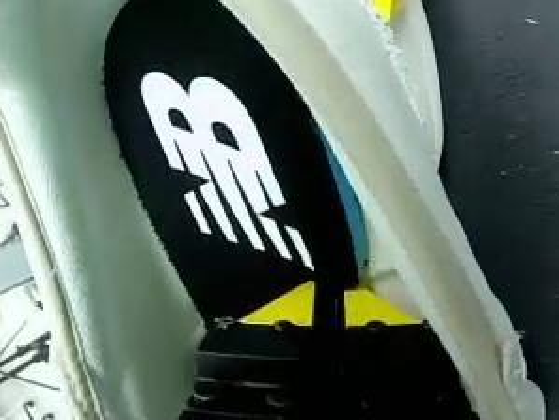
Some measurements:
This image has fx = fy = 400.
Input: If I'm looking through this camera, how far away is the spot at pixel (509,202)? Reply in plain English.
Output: I'd estimate 0.107 m.
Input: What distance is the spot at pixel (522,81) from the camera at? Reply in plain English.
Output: Somewhere near 0.094 m.
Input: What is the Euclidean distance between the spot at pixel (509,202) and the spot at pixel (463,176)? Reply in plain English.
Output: Somewhere around 0.017 m.
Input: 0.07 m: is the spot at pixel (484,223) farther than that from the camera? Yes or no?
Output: Yes.
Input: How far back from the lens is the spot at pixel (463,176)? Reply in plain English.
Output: I'd estimate 0.111 m.
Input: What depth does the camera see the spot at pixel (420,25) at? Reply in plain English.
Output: Looks like 0.095 m.
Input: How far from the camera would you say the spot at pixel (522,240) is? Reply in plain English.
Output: 0.109 m, roughly.
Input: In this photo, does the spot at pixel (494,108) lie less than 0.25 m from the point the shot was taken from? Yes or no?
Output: Yes.
